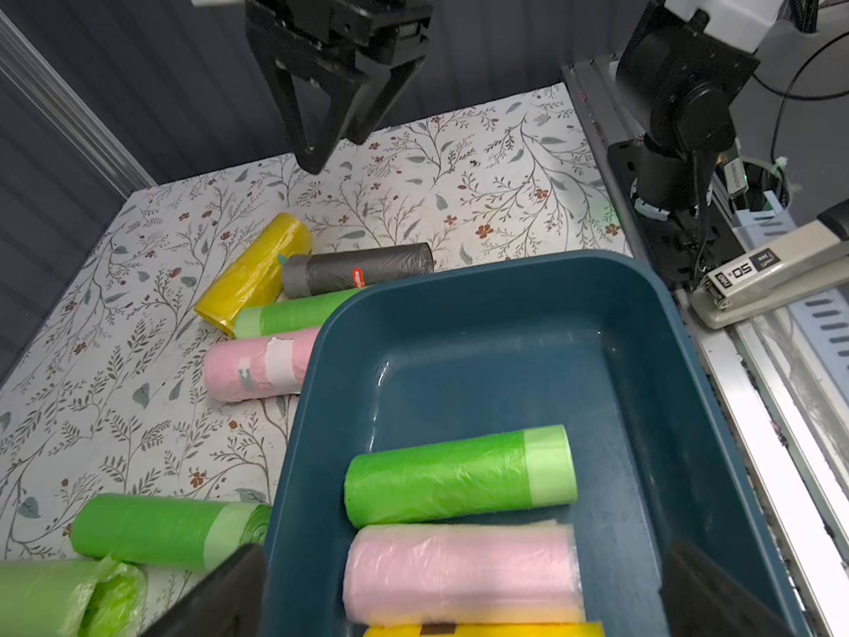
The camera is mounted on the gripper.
- If a box is put right beside the green roll at pixel x=498, y=473 on its left-hand side in the picture, is it horizontally closer to the yellow roll at pixel x=248, y=284 than the green roll at pixel x=498, y=473 is?
a: yes
b: no
- a
- If the arm drove the camera straight at either of the yellow roll at pixel x=248, y=284 or the green roll at pixel x=498, y=473 at the same speed, which would leave less time to stop before impact?
a: the yellow roll
b: the green roll
- b
- To tow the yellow roll at pixel x=248, y=284 further from the centre of the photo, which side of it should the rope be tied to, right or left?
a: left
b: right
- a
- If you slide a sheet of paper down over the printed photo from its top edge, which of the green roll at pixel x=498, y=473 or the yellow roll at pixel x=248, y=284 gets hidden first?
a: the green roll
b: the yellow roll
- b
